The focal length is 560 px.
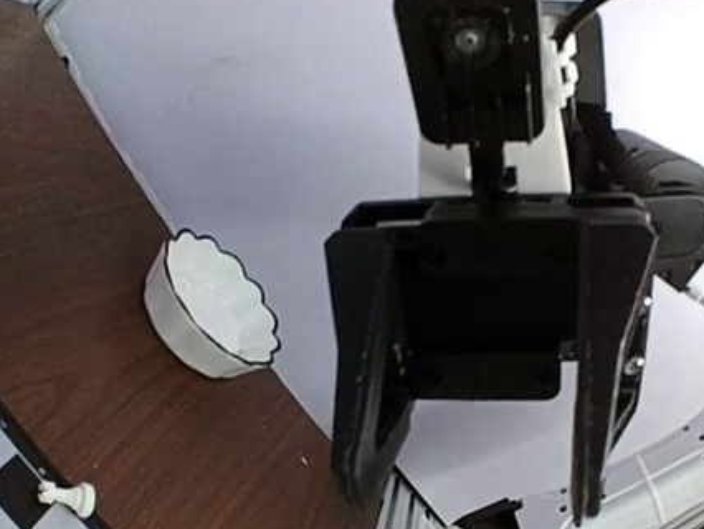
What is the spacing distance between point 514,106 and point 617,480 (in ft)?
1.103

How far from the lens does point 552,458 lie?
60.1 cm

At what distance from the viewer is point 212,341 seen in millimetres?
419

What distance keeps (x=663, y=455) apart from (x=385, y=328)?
0.323 metres

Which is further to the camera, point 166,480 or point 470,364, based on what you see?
point 166,480

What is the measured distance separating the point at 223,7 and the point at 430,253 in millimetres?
525

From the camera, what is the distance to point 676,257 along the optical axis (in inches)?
8.89

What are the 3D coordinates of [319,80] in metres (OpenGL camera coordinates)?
(-0.037, 0.194, -0.568)

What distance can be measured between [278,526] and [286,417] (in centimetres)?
13.4

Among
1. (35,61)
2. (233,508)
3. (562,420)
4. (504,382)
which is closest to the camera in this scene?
(504,382)

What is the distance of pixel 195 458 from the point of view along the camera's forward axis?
14.98 inches

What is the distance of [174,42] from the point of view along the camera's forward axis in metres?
0.590

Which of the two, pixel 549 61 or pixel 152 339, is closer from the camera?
pixel 549 61

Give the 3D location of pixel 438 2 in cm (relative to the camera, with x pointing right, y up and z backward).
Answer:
(1.9, 6.2, -12.1)

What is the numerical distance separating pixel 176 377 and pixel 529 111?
1.198ft

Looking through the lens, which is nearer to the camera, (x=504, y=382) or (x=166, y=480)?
(x=504, y=382)

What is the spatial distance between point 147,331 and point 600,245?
37.5 centimetres

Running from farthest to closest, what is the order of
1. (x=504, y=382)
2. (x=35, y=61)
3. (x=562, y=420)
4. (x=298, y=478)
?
(x=562, y=420) → (x=35, y=61) → (x=298, y=478) → (x=504, y=382)

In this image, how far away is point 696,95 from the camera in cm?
49.2

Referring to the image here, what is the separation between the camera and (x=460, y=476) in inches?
24.61

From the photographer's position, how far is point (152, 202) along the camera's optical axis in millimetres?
561

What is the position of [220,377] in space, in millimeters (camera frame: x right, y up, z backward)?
(-117, -97, -475)

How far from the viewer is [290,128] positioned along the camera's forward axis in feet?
1.906
